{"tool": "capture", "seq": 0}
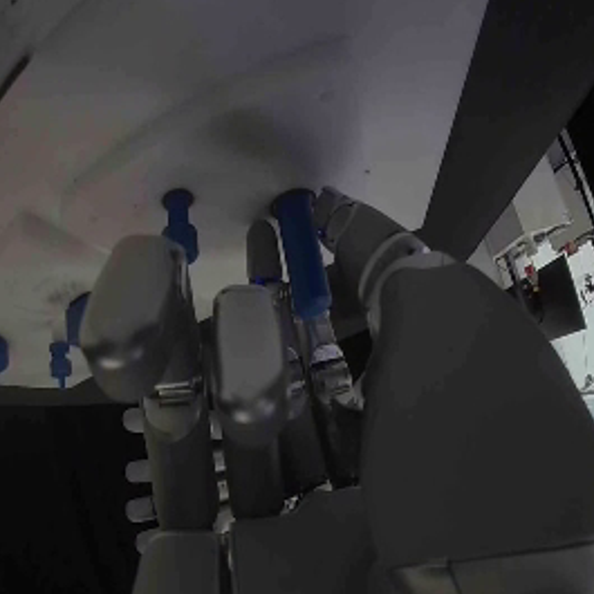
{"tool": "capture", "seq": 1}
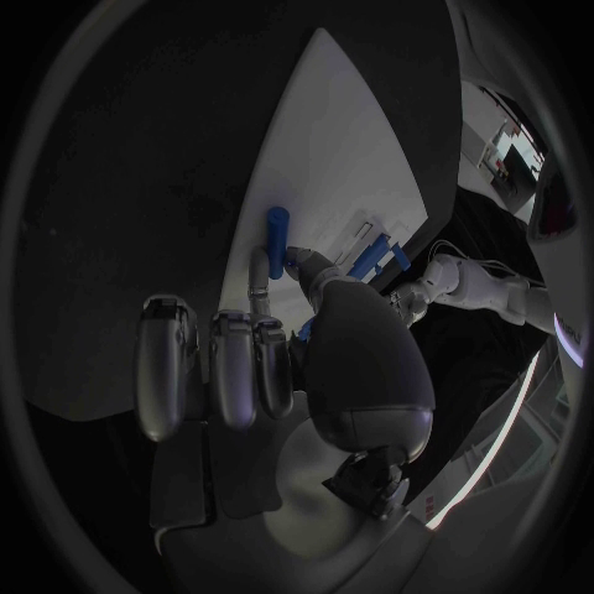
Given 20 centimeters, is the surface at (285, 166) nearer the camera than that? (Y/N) Y
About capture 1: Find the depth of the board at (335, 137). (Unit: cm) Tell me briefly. Looks like 8.2 centimeters.
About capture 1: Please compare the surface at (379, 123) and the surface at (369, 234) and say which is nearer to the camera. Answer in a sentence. That would be the surface at (379, 123).
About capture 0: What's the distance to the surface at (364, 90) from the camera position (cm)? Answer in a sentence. The depth is 9.9 centimeters.
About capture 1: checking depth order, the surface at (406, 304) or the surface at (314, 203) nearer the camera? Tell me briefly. Going with the surface at (314, 203).
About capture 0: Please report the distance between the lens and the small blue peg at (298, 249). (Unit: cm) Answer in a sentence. The small blue peg at (298, 249) sits about 12.5 centimeters away.
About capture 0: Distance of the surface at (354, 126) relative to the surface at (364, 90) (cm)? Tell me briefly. Approximately 1.2 centimeters.
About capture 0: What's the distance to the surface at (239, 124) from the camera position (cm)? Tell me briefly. Close to 9.3 centimeters.
